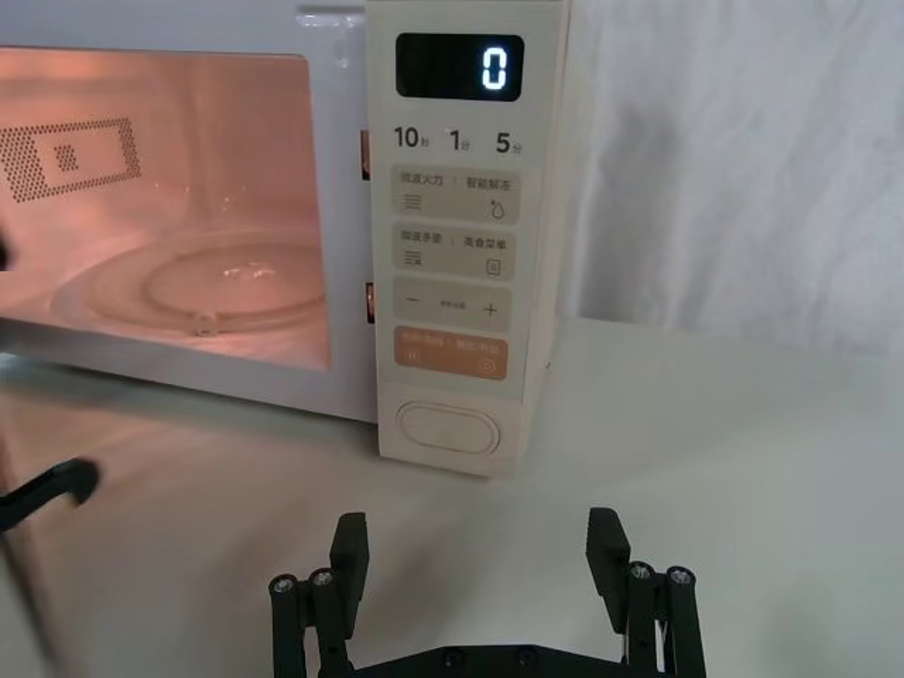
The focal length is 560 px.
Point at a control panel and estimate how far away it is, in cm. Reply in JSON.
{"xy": [451, 425], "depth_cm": 30.1}
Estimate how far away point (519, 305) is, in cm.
26.2
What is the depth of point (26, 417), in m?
0.364
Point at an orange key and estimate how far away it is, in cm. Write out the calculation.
Pixel: (451, 353)
Endpoints: (395, 344), (507, 361)
Size in the image = sqrt((507 - 395)^2 + (361 - 344)^2) = 113 px
Real size: about 5.8 cm
Distance = focal length * real size / size in the image = 560 * 5.8 / 113 = 28.7 cm
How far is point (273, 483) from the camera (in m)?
0.319
